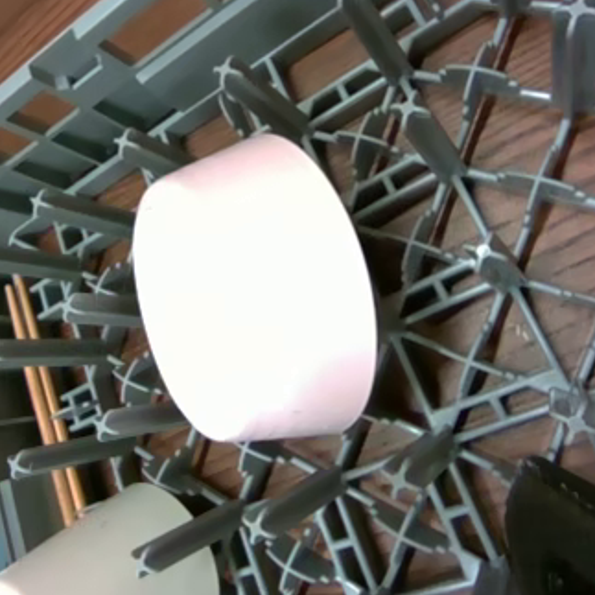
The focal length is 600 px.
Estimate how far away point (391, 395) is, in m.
0.263
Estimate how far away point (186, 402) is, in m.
0.220
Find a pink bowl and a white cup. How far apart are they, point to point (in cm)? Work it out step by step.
Pink bowl: at (253, 290), depth ~ 20.4 cm
White cup: at (105, 557), depth ~ 24.7 cm
Gap across the image ~ 12.7 cm
Depth gap = 24.7 - 20.4 = 4.3 cm
Distance = sqrt(gap across the image**2 + depth gap**2) = sqrt(12.7**2 + 4.3**2) = 13.4 cm
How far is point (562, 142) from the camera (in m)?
0.237
